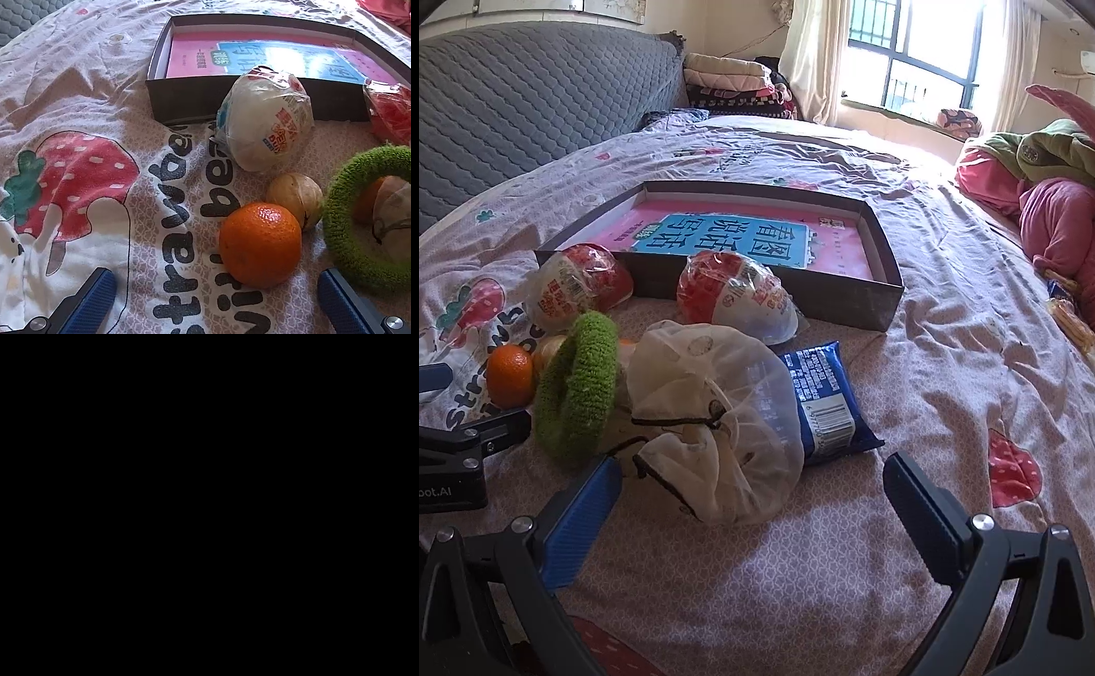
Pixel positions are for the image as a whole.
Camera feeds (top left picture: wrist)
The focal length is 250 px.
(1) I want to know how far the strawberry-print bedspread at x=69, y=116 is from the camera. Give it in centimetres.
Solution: around 18.9 cm
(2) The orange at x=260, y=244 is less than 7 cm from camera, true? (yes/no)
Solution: no
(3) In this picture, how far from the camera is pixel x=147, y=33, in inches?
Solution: around 13.0 in
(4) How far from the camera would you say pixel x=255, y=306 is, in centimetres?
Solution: around 9.9 cm
